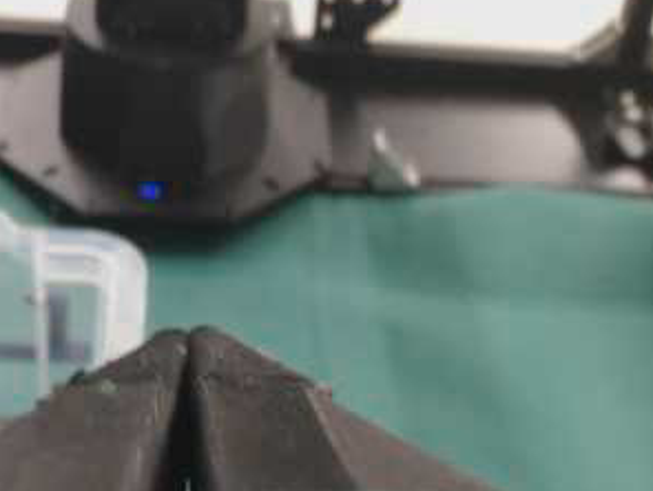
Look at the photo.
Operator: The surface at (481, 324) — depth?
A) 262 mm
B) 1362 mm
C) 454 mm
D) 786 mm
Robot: D) 786 mm
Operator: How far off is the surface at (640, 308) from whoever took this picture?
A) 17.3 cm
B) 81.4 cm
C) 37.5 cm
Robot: B) 81.4 cm
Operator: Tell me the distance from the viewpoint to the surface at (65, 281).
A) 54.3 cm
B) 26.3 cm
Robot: A) 54.3 cm
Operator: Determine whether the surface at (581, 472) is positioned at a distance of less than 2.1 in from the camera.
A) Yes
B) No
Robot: B) No
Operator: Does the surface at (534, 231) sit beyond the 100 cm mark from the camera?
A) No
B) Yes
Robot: A) No
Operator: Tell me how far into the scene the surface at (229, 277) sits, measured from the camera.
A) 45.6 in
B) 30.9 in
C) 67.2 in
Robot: B) 30.9 in
